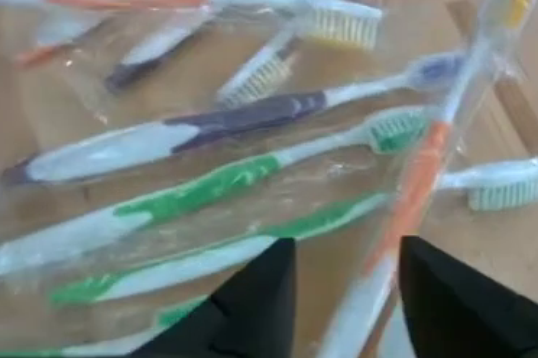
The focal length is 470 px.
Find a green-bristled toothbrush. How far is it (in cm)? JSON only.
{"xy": [194, 264], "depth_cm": 16.8}
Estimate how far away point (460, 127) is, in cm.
18.7
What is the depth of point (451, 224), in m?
0.178
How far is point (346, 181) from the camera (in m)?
0.178
